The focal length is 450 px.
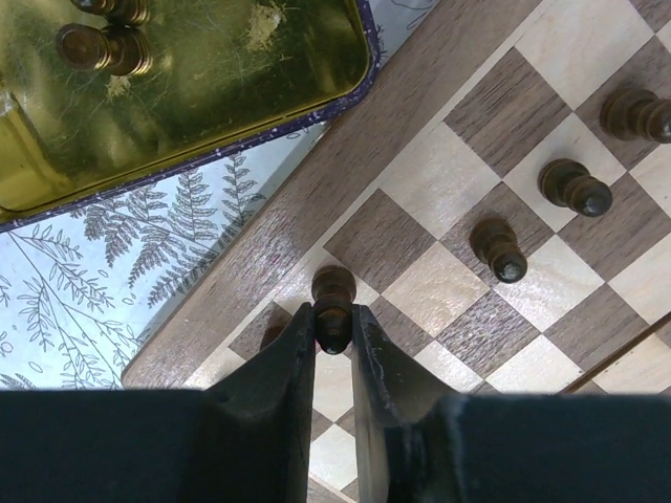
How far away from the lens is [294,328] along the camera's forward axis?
0.371ft

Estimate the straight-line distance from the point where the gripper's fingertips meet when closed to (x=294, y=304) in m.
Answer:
0.035

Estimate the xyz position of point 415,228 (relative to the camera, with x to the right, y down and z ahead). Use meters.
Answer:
(0.029, -0.008, 0.165)

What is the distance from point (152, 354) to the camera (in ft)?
0.631

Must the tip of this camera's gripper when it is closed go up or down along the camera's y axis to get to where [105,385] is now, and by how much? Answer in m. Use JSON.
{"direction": "down", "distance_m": 0.049}

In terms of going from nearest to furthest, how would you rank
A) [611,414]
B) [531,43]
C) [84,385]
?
[611,414] < [531,43] < [84,385]

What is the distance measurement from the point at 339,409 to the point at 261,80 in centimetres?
13.9

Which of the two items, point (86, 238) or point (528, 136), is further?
point (86, 238)

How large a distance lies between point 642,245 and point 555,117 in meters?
0.060

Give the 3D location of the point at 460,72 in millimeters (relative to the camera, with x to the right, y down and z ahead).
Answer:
(40, -57, 145)

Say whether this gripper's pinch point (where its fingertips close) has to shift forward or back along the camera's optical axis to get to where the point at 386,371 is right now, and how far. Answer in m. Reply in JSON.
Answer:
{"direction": "back", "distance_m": 0.064}

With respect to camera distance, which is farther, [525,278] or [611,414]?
[525,278]

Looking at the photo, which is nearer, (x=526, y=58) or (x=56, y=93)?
(x=526, y=58)

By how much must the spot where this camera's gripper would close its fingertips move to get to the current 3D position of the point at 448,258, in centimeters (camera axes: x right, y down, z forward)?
(4.2, -1.7, 2.0)

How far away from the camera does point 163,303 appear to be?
211 millimetres

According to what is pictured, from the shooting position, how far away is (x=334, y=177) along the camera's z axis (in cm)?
16.0

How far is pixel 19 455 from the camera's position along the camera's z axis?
0.030 m

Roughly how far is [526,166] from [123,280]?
0.578 ft

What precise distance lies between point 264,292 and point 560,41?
0.436ft

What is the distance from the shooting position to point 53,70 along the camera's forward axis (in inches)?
6.62

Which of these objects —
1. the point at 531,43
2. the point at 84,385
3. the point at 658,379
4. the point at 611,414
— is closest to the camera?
the point at 611,414

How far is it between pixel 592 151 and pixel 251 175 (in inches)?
4.96

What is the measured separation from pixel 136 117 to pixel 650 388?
23.6 centimetres

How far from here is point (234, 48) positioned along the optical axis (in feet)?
0.534

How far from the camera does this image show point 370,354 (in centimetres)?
9.5

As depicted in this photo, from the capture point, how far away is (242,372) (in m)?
0.086

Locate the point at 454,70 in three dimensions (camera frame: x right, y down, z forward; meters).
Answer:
(0.038, -0.058, 0.145)
